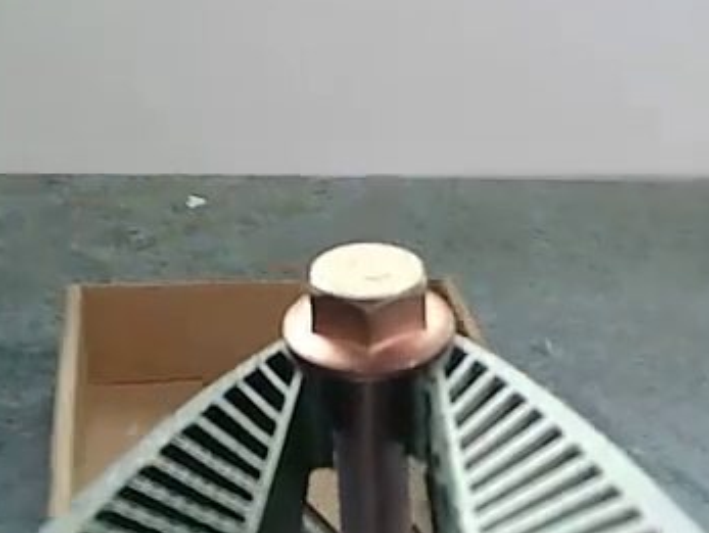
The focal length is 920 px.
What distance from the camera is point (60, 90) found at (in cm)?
47.4

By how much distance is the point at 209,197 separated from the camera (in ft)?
1.648

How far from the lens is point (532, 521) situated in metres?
0.091

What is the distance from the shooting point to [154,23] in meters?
0.464

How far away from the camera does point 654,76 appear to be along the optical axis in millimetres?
551

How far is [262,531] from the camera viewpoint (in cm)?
9.7

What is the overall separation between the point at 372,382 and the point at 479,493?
23 mm

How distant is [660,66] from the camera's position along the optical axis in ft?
1.796

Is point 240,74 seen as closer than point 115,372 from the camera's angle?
No

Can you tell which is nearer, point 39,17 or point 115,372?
point 115,372

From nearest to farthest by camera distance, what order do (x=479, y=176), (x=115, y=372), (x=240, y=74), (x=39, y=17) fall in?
(x=115, y=372) < (x=39, y=17) < (x=240, y=74) < (x=479, y=176)

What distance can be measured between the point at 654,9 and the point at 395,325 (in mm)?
469

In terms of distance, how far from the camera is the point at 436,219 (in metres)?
0.518

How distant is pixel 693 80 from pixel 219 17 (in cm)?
29.5

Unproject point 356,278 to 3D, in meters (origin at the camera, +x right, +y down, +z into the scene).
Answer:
(0.000, 0.002, 0.116)

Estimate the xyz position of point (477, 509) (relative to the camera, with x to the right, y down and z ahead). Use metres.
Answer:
(0.012, 0.024, 0.093)

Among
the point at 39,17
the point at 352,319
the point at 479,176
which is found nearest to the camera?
the point at 352,319

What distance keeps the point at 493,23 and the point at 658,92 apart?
127 millimetres

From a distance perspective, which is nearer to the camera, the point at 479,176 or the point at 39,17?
the point at 39,17

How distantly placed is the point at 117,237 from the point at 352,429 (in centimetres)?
36.2

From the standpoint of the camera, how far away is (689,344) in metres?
0.452

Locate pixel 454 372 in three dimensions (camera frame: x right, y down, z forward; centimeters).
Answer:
(1.2, 1.3, 11.5)
